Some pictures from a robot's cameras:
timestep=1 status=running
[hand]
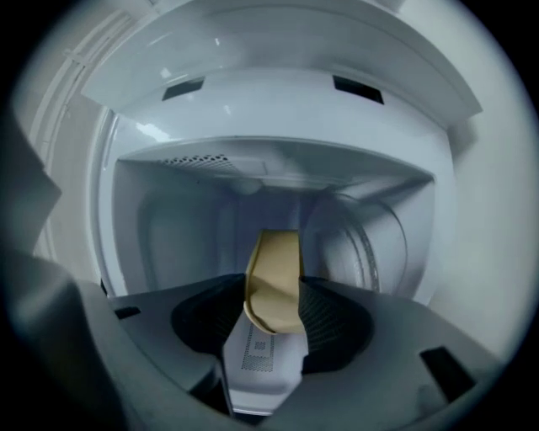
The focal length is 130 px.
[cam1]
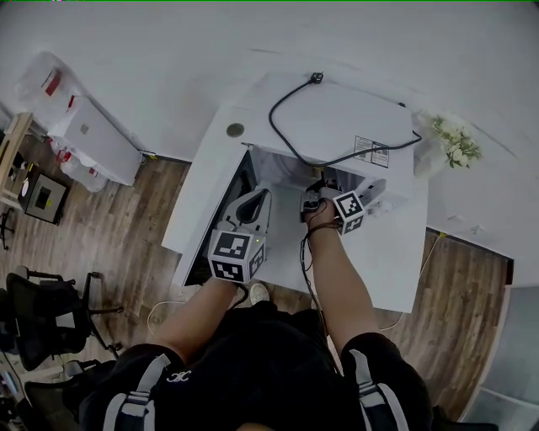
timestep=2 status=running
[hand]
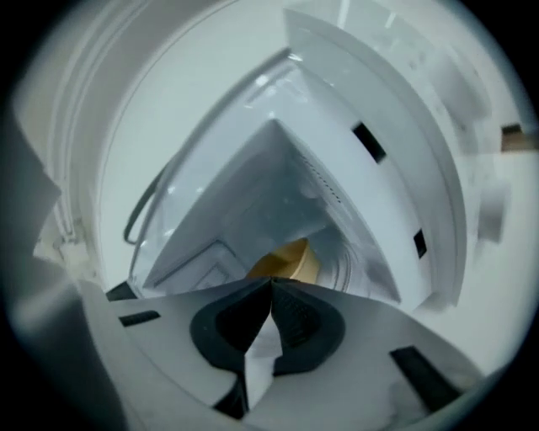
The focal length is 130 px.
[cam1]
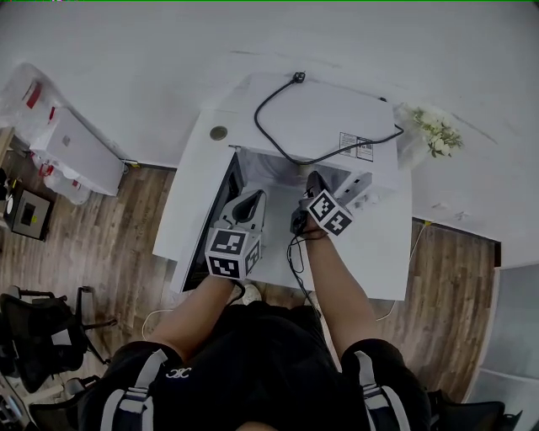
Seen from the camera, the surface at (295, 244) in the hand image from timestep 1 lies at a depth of 11.7 cm.
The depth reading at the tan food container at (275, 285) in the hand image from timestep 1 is 9.6 cm.
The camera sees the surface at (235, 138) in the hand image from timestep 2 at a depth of 7.8 cm.
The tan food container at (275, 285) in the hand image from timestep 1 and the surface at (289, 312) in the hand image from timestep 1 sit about 2.7 cm from each other.
